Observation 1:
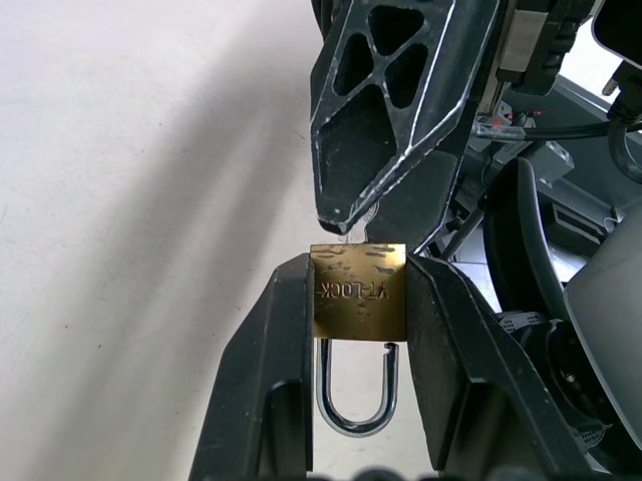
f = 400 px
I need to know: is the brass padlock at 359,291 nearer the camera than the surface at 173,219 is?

yep

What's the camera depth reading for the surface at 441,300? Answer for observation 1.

7.2 cm

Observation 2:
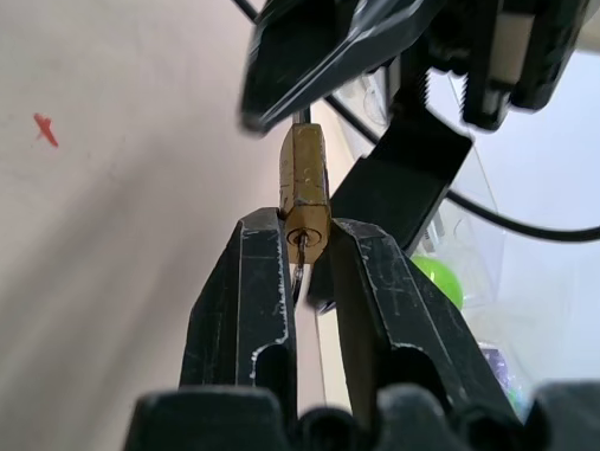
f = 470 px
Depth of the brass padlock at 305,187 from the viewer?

10.1 cm

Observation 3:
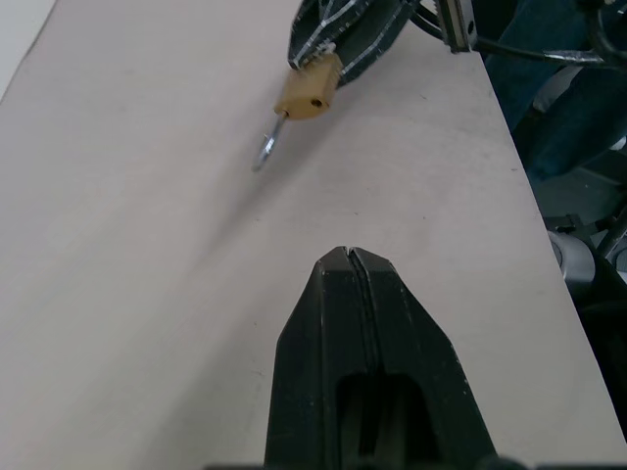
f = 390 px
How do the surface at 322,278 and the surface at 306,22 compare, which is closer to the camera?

the surface at 322,278

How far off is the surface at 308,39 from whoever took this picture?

15.0 cm

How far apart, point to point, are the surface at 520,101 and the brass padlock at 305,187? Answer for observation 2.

7.7 cm

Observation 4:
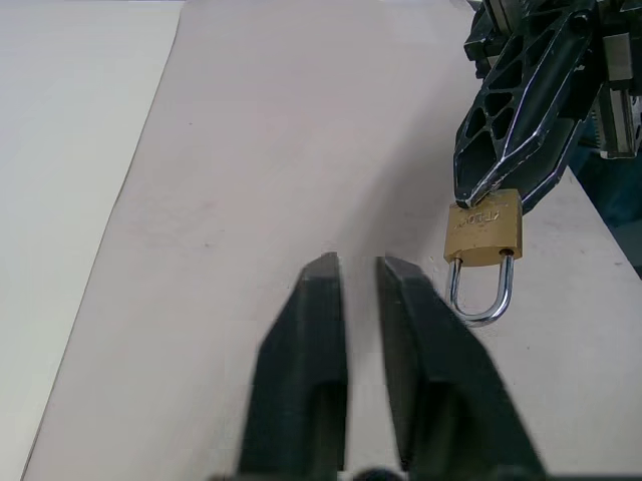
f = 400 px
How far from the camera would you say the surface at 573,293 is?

26.5 cm

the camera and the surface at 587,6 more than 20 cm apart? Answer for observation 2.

nope

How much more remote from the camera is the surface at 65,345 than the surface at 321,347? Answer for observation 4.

16.9 cm

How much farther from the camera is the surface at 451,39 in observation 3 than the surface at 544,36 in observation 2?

7.6 cm

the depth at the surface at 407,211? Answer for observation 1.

10.7 cm

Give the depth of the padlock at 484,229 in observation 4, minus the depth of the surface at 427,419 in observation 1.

4.9 cm

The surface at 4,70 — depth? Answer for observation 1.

20.8 cm

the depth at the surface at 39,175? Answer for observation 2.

18.1 cm

